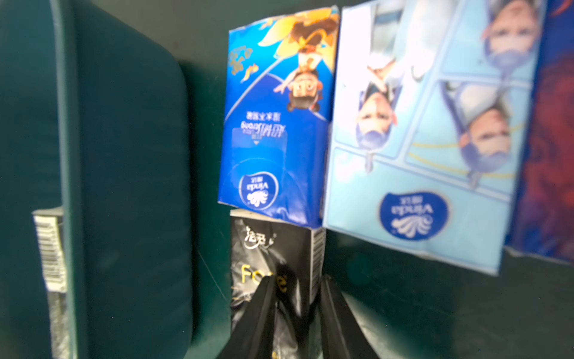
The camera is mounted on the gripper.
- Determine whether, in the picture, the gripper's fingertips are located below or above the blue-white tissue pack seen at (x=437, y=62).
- The gripper's fingertips appear below the blue-white tissue pack seen at (x=437, y=62) in the picture.
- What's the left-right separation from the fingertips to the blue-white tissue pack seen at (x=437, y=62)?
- Approximately 0.043 metres right.
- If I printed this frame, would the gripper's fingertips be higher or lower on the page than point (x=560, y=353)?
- The gripper's fingertips are higher in the frame.
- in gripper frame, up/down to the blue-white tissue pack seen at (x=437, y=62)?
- Should be 0.089 metres up.
